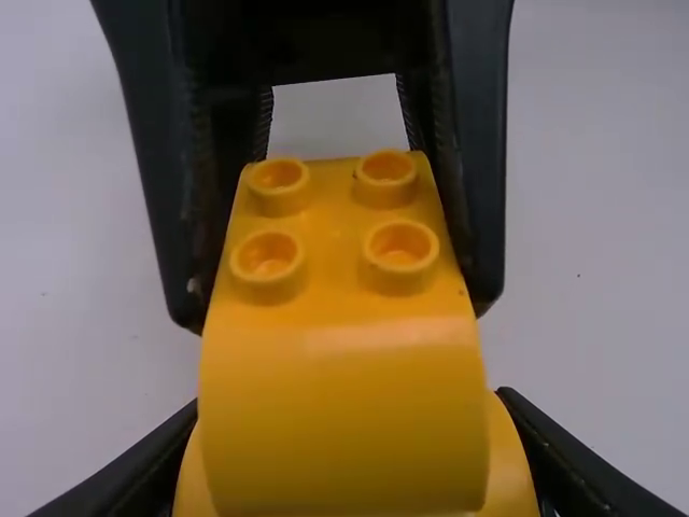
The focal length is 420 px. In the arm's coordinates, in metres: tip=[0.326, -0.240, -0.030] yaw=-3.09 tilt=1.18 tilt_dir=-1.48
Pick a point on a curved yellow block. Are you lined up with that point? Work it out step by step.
Curved yellow block: pixel (339, 366)
Going straight down, the gripper lands at: (355, 415)
Error right in the picture ≈ 0.001 m
Error up in the picture ≈ -0.012 m (measured parallel to the ground, though from here the point appears above the landing spot)
Picture right, in the arm's axes = (cos(yaw), sin(yaw)) = (cos(-3.09), sin(-3.09)) = (-0.999, -0.052)
Picture up, in the arm's axes = (-sin(yaw), cos(yaw)) = (0.052, -0.999)
Move = error right × picture right + error up × picture up = 0.001 × (-0.999, -0.052) + (-0.012) × (0.052, -0.999) = (-0.002, 0.012) m
New position = tip + move = (0.326, -0.240) + (-0.002, 0.012) = (0.324, -0.228) m
Length of the move = √((-0.002)² + 0.012²) = 0.012 m
Lined up (within 0.02 m)? 0.012 < 0.02, so yes
